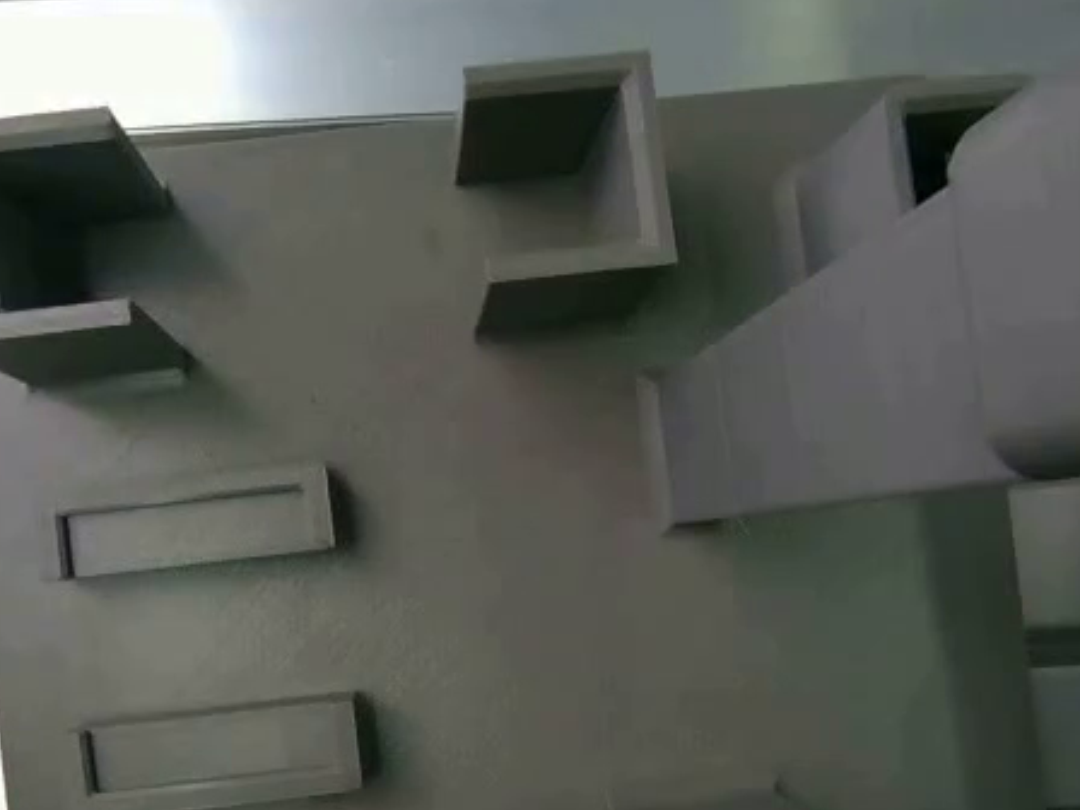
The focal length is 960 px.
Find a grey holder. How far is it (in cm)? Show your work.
Location: (25, 186)
Opposite edges: (37, 117), (66, 383)
Apparent size = sqrt((66 - 37)**2 + (383 - 117)**2) = 268 px
Actual size ~ 5.0 cm
Distance from the camera = focal length * actual size / apparent size = 960 * 5.0 / 268 = 17.9 cm
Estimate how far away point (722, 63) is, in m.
0.208
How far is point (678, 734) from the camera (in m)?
0.200
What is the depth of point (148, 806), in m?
0.186
